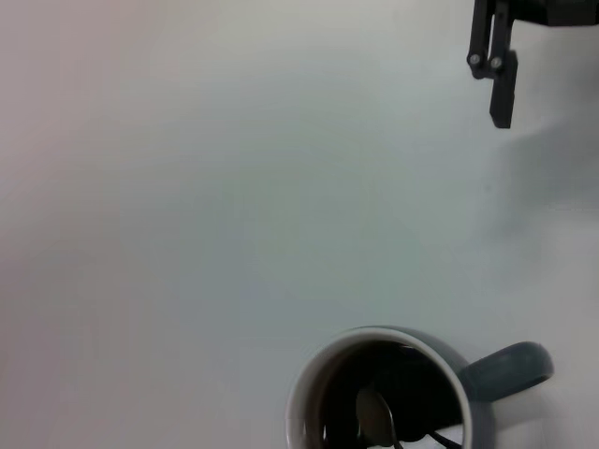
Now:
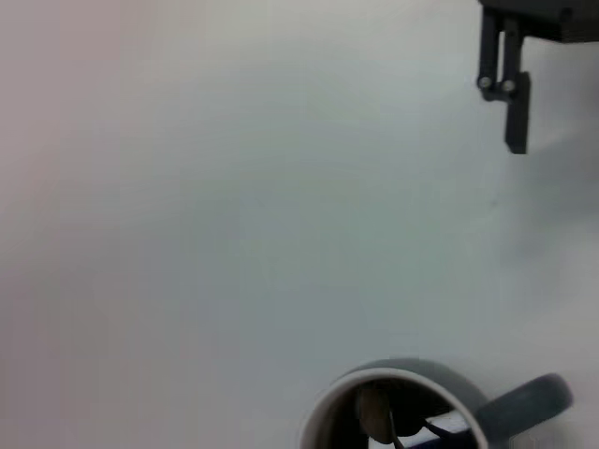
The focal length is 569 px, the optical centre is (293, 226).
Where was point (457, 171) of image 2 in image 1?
[449, 158]
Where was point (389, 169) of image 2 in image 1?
[386, 156]
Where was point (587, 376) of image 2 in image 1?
[567, 349]
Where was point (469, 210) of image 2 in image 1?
[459, 194]
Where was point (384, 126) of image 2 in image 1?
[382, 116]
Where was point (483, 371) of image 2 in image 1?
[468, 344]
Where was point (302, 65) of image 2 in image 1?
[307, 60]
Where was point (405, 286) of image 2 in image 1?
[397, 265]
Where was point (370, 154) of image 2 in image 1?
[368, 142]
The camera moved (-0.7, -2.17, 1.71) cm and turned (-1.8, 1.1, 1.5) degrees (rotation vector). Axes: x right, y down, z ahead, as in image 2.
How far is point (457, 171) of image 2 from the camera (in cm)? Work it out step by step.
Same point in image 1: (449, 158)
Lens distortion: small
With the camera's turn undone = (449, 158) rotated by (1.8, -1.1, -1.5) degrees = (436, 136)
Parallax in y = 136 − 171 = -35 px
Pixels from centre = 136 − 226 = -90 px
Depth = (focal length × move down − pixels from centre × move ahead) ÷ parallax = (569 × (-2.17) − (-90) × 1.71) ÷ (-35) = (-1234.73 − (-153.9)) ÷ (-35) = -1080.83 ÷ (-35) = 30.9 cm
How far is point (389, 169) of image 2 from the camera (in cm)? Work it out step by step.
Same point in image 1: (386, 156)
Lens distortion: small
With the camera's turn undone = (386, 156) rotated by (1.8, -1.1, -1.5) degrees = (373, 136)
Parallax in y = 136 − 169 = -33 px
Pixels from centre = 136 − 226 = -90 px
Depth = (focal length × move down − pixels from centre × move ahead) ÷ parallax = (569 × (-2.17) − (-90) × 1.71) ÷ (-33) = (-1234.73 − (-153.9)) ÷ (-33) = -1080.83 ÷ (-33) = 32.8 cm
